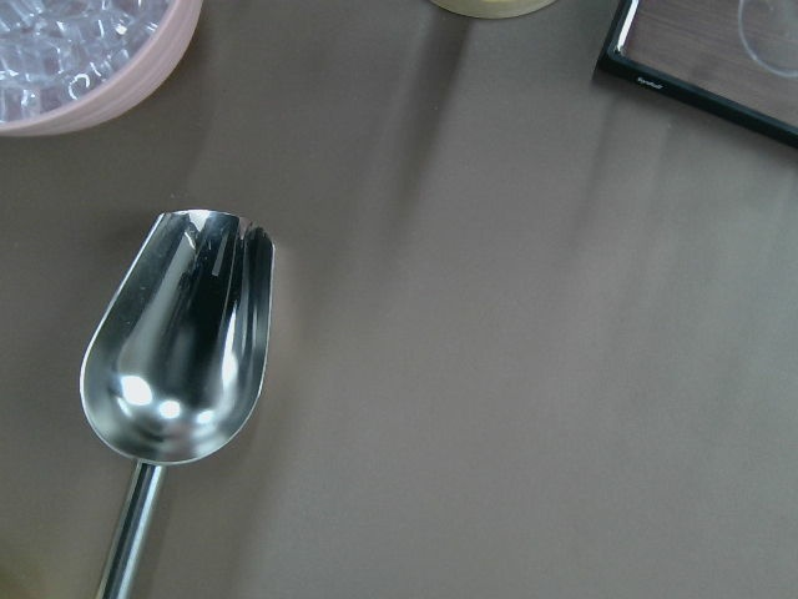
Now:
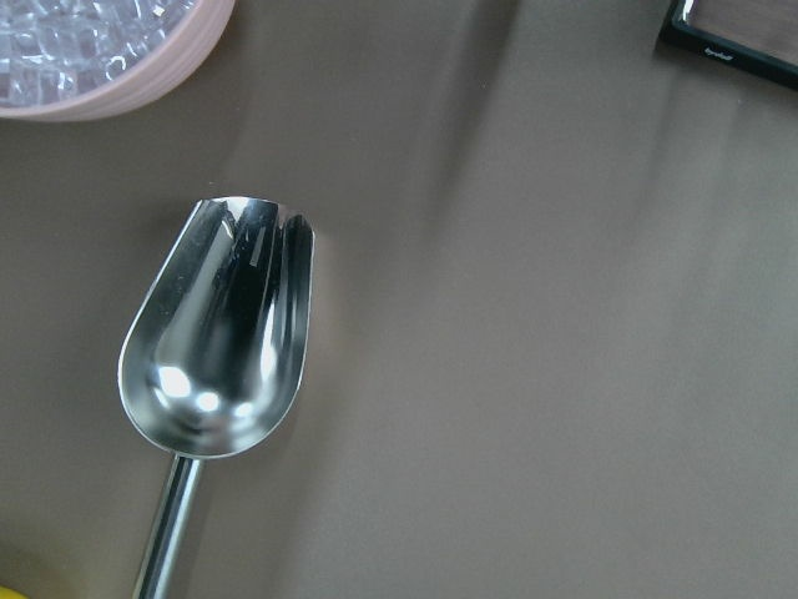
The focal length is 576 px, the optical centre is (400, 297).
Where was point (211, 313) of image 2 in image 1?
[173, 323]
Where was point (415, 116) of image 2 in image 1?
[372, 135]
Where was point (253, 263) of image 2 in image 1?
[215, 273]
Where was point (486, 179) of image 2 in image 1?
[439, 195]
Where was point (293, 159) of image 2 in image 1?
[254, 173]
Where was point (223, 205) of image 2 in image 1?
[185, 217]
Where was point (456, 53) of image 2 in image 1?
[410, 76]
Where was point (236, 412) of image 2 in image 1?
[197, 419]
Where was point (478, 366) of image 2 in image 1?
[431, 372]
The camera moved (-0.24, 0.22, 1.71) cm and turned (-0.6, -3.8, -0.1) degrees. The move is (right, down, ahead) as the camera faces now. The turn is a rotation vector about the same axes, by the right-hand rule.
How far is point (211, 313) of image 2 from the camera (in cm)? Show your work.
Match in image 1: (173, 323)
Lens distortion: small
Corrected for the turn = (173, 323) rotated by (0.6, 3.8, 0.1) degrees = (216, 316)
Disparity in x = 216 - 211 = 5 px, too small to triangulate
Depth ≈ 31.9 cm
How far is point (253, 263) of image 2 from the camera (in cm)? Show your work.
Match in image 1: (215, 273)
Lens distortion: small
Corrected for the turn = (215, 273) rotated by (0.6, 3.8, 0.1) degrees = (256, 267)
Disparity in y = 267 - 263 = 4 px, too small to triangulate
Depth ≈ 32.6 cm
